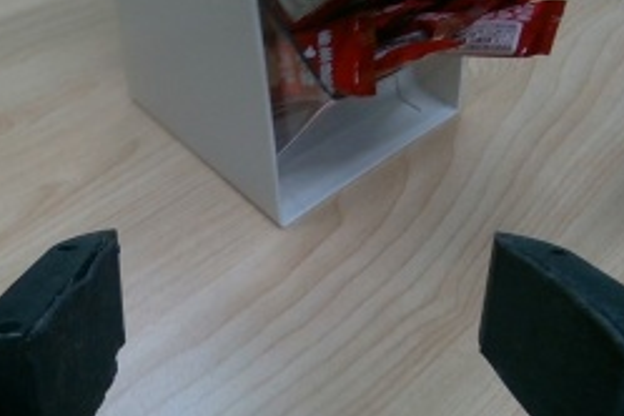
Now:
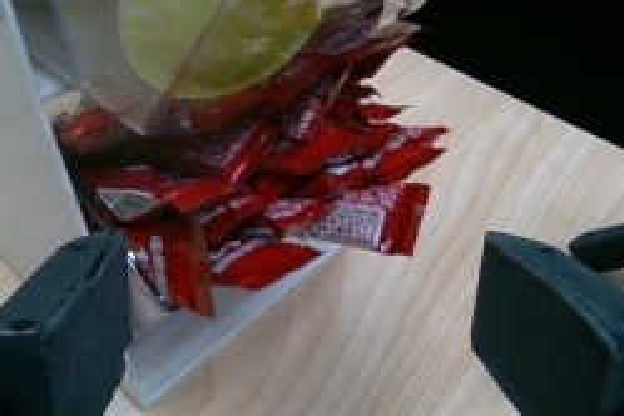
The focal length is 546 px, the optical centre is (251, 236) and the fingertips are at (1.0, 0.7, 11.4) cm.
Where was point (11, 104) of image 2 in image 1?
out of view
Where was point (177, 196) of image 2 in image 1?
out of view
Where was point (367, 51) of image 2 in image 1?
out of view
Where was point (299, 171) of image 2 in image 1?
out of view
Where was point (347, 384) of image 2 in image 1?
[463, 220]
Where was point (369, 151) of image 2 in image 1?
out of view
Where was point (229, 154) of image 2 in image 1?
out of view
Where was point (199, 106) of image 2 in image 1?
out of view
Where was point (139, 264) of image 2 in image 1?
[306, 61]
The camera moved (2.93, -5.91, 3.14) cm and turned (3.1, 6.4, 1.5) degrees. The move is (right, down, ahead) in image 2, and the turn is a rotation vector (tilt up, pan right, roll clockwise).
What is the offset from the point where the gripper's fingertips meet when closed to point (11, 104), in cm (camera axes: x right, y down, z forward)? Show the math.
Same point in image 1: out of view, so can't triangulate
Depth ≈ 15.0 cm
Right of the camera = (x - centre x) × depth / focal length = (11 - 251) × 15.0 / 546 = -6.6 cm
Down from the camera = (y - centre y) × depth / focal length = (104 - 236) × 15.0 / 546 = -3.6 cm
Offset = (right, down, depth) - fingertips = (-6.6, -3.6, 15.0) - (1.0, 0.7, 11.4) = (-7.6, -4.3, 3.6) cm
Between the fingers? no
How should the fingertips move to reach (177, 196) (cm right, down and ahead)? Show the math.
Same point in image 1: out of view, so can't triangulate
Depth ≈ 13.7 cm
Right of the camera = (x - centre x) × depth / focal length = (177 - 251) × 13.7 / 546 = -1.9 cm
Down from the camera = (y - centre y) × depth / focal length = (196 - 236) × 13.7 / 546 = -1.0 cm
Offset = (right, down, depth) - fingertips = (-1.9, -1.0, 13.7) - (1.0, 0.7, 11.4) = (-2.9, -1.7, 2.3) cm
Between the fingers? no
